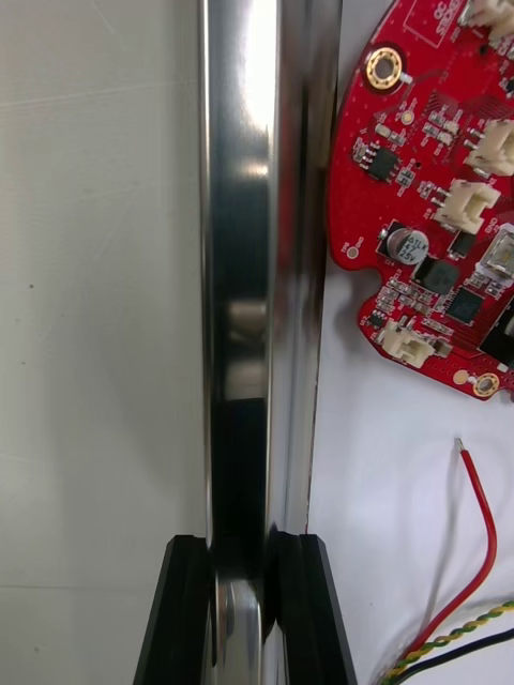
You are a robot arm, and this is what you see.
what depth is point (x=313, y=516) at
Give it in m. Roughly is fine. about 0.11 meters
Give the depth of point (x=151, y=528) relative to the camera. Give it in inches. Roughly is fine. about 5 inches
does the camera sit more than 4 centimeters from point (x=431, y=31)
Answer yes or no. yes
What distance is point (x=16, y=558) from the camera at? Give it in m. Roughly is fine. about 0.12 meters
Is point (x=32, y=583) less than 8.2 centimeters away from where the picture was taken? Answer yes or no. no
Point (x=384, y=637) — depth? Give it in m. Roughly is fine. about 0.13 meters
